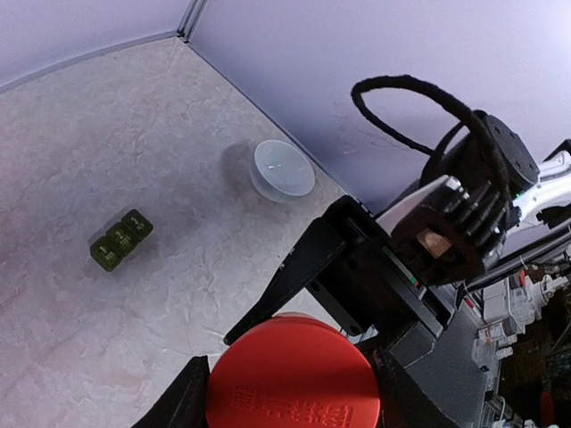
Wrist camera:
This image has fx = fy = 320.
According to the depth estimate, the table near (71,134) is 41.0 centimeters from the camera.
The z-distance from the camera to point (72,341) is 28.9 centimeters.
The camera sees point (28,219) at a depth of 31.8 centimeters.
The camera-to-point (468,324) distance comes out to 72.1 centimeters.
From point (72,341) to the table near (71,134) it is 31.4 centimeters.
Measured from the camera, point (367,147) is 69.9 centimeters away.
